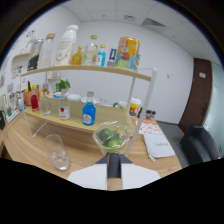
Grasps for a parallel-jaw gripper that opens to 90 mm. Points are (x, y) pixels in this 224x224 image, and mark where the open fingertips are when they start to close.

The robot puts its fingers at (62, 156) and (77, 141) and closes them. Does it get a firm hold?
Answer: No

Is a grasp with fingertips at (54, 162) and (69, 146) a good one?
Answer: No

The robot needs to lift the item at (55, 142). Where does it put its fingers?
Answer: [[43, 152], [66, 144]]

